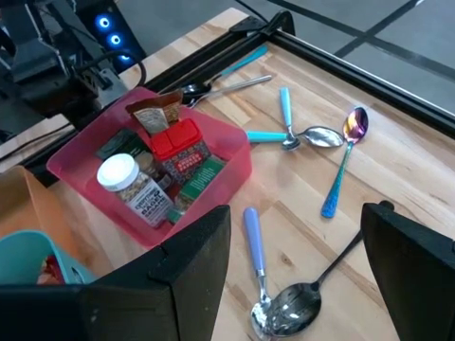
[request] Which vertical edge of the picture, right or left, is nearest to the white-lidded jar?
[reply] left
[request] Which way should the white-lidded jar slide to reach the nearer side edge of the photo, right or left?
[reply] left
